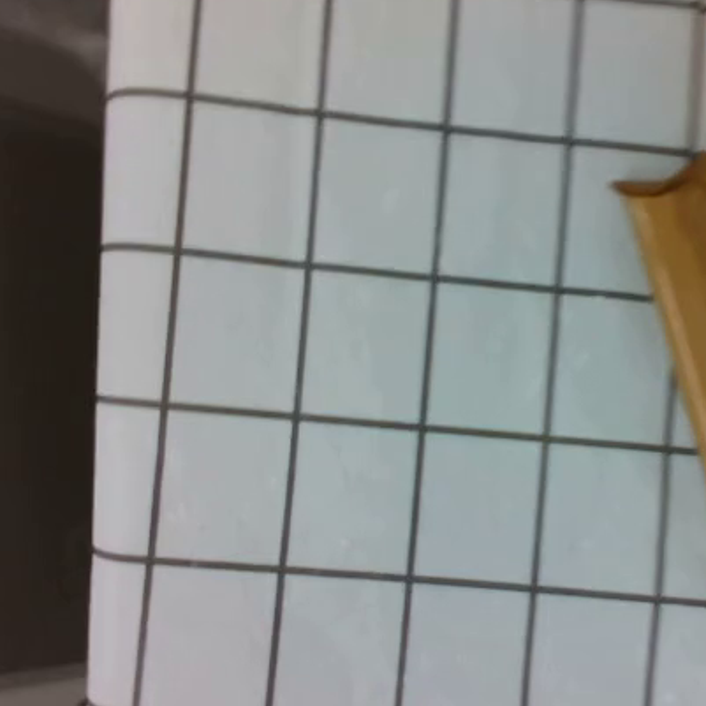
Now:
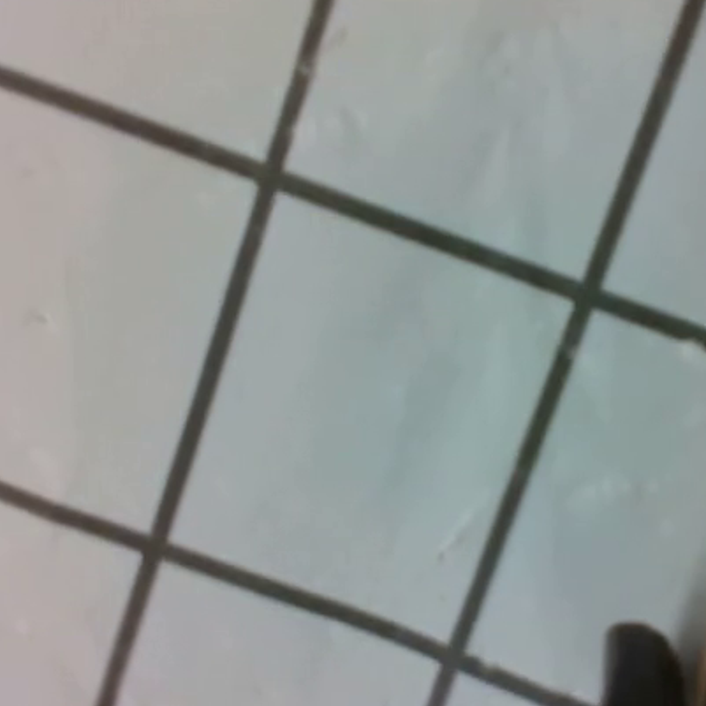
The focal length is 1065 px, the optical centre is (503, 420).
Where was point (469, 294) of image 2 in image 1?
[514, 308]
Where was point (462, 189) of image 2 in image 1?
[502, 270]
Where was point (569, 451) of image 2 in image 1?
[567, 357]
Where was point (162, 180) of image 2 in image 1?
[390, 296]
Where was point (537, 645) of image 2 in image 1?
[576, 437]
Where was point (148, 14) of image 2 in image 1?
[372, 238]
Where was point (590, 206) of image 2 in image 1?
[550, 265]
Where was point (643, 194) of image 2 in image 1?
[568, 256]
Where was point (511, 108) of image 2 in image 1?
[513, 237]
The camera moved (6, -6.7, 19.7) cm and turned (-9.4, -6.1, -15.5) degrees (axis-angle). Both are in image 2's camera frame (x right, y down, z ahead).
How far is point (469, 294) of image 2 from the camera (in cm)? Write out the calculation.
Same point in image 1: (514, 308)
Lens distortion: small
Corrected for the turn = (514, 308) rotated by (9.4, 6.1, 15.5) degrees = (684, 150)
Parallax in x = 684 - 469 = 215 px
Pixels from centre = 684 - 503 = 181 px
Depth = (focal length * move right - pixels from centre * move ahead) / parallax = (1065 * 6 - 181 * 19.7) / 215 = (6390 - 3565.7) / 215 = 2824.3 / 215 = 13.1 cm
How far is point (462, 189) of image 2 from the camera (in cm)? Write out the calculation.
Same point in image 1: (502, 270)
Lens distortion: small
Corrected for the turn = (502, 270) rotated by (9.4, 6.1, 15.5) degrees = (683, 107)
Parallax in x = 683 - 462 = 221 px
Pixels from centre = 683 - 503 = 180 px
Depth = (focal length * move right - pixels from centre * move ahead) / parallax = (1065 * 6 - 180 * 19.7) / 221 = (6390 - 3546) / 221 = 2844 / 221 = 12.9 cm
